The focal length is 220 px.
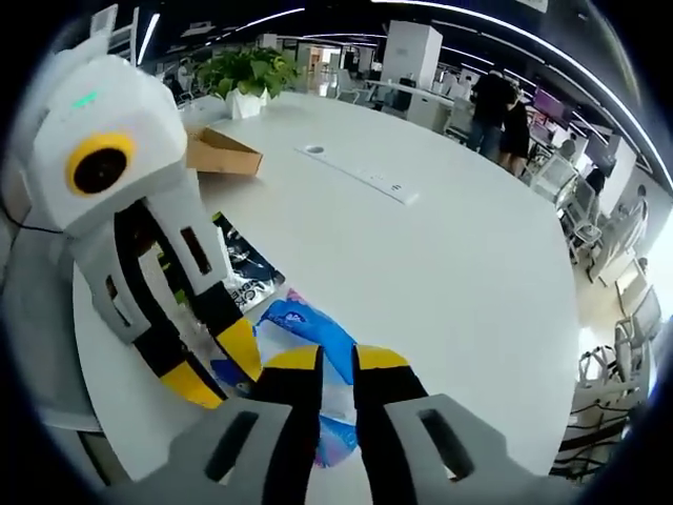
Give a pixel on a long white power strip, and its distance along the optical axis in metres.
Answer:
(358, 175), 0.415 metres

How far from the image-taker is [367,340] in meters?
0.202

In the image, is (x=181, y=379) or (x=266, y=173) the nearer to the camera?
(x=181, y=379)

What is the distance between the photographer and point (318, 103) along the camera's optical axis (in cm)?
88.8

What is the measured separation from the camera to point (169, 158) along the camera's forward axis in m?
0.066

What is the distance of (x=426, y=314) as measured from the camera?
0.743 feet

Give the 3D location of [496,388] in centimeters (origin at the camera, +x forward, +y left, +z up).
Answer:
(16.1, -17.9, -15.7)

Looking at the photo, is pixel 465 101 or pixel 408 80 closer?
pixel 465 101

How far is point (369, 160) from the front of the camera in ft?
1.537

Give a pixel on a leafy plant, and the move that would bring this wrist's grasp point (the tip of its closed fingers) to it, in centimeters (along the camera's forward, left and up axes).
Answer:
[244,72], offset (37.6, 31.2, 63.1)

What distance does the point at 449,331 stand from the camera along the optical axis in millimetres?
212

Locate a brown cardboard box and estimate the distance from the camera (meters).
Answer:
[222, 153], 0.277 meters

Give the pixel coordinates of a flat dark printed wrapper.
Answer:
(244, 271)

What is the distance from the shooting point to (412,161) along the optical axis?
50.1 cm

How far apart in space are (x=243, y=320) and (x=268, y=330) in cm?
4.3

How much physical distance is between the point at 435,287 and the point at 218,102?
145.3cm

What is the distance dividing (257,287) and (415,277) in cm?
18.8

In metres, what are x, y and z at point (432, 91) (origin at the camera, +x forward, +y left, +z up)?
(3.843, -2.238, 3.678)

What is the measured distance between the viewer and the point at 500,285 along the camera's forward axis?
0.261 meters

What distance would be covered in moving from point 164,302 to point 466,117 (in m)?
3.205
